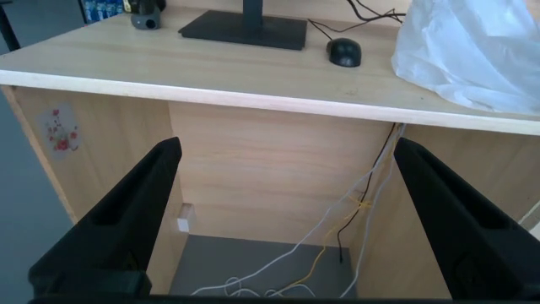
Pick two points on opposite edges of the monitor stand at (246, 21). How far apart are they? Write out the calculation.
Physical span ≈ 21.2 cm
Edge pixels: (200, 16), (306, 28)
Span in the image = sqrt((306 - 200)^2 + (28 - 16)^2) = 107 px
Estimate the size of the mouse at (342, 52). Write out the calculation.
Physical span ≈ 5.0 cm
Edge pixels: (327, 52), (360, 52)
Span in the image = 360 - 327 = 33 px
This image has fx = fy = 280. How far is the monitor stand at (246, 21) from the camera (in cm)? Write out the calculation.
Distance from the camera = focal length * physical span / span in the image = 280 * 21.2 / 107 = 55.5 cm
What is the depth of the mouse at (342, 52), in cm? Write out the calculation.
Distance from the camera = focal length * physical span / span in the image = 280 * 5.0 / 33 = 42.4 cm
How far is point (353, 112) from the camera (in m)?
0.327
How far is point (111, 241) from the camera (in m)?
0.073
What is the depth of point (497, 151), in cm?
48.5
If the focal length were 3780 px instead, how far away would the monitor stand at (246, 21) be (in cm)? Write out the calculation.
Distance from the camera = focal length * physical span / span in the image = 3780 * 21.2 / 107 = 748.9 cm
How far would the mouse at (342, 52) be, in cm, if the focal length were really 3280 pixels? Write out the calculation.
Distance from the camera = focal length * physical span / span in the image = 3280 * 5.0 / 33 = 497.0 cm
